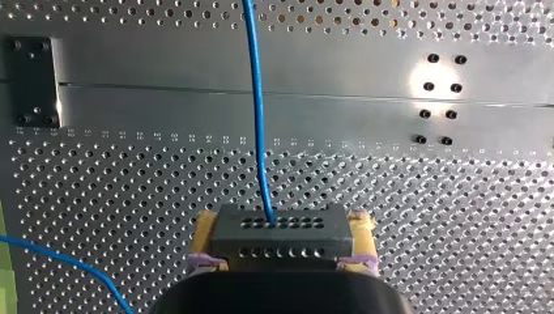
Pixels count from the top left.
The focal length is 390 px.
the surface at (158, 22) depth estimate	40 cm
viewer distance to the surface at (446, 52)	40 cm
the surface at (399, 280) observed depth	46 cm
est. distance the surface at (158, 22) to the surface at (133, 262)	27 cm
the surface at (442, 289) distance to camera	47 cm
